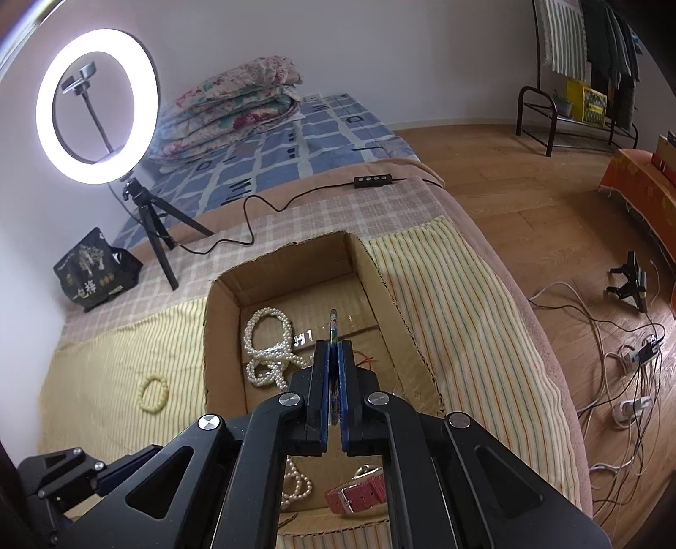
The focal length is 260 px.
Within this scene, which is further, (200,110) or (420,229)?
(200,110)

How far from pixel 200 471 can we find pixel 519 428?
0.249 m

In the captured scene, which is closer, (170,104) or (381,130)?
(381,130)

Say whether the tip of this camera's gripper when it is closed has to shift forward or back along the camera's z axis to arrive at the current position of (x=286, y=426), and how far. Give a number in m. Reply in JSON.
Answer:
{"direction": "back", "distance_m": 0.058}

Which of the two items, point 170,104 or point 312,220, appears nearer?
point 312,220

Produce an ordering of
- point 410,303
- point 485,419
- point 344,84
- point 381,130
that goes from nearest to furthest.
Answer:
point 485,419 < point 410,303 < point 381,130 < point 344,84

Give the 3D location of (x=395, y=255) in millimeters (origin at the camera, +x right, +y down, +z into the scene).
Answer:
(78, -31, 320)

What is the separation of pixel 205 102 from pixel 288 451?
1136 mm

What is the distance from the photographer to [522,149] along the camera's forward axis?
3.518 feet

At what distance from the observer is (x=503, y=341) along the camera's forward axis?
0.217 m

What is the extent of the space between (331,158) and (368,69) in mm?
1080

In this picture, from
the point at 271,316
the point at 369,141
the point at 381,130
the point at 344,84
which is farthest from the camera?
the point at 344,84

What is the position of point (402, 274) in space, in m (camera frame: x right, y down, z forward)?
(0.082, -0.008, 0.298)

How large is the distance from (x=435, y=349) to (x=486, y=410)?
8.1cm

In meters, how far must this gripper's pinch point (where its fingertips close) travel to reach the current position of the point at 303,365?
0.126

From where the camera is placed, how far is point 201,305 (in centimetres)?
34.2

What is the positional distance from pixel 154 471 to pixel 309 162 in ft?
2.149

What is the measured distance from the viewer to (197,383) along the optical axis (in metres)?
0.264

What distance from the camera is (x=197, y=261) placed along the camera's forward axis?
0.419 m

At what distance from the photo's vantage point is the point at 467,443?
0.180 feet

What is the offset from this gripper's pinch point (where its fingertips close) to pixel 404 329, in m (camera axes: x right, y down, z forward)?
(0.055, 0.001, 0.065)

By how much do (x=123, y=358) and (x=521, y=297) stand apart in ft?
1.952

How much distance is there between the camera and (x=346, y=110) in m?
0.920

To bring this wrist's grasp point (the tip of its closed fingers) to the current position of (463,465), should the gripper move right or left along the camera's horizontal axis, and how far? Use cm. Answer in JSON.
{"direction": "right", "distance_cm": 3.2}

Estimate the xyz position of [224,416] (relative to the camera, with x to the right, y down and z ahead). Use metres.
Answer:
(-0.097, 0.122, 0.197)

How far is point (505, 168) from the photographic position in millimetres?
969

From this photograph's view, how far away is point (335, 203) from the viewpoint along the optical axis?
42.5cm
